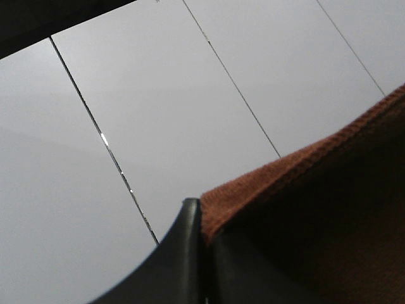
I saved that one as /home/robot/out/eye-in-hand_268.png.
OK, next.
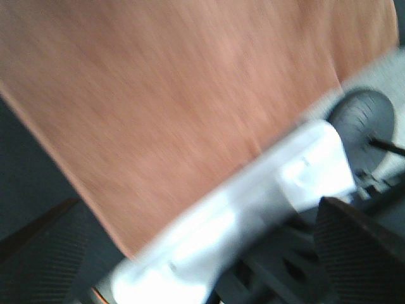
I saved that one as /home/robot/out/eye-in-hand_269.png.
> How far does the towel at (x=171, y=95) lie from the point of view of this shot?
240 millimeters
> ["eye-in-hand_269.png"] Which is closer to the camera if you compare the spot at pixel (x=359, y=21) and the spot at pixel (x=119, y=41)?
The spot at pixel (x=119, y=41)
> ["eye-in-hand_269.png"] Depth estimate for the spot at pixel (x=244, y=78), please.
260 millimeters
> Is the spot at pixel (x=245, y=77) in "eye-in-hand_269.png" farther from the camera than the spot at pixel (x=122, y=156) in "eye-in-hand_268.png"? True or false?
False
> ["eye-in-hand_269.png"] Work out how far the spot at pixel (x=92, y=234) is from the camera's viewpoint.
249 millimeters
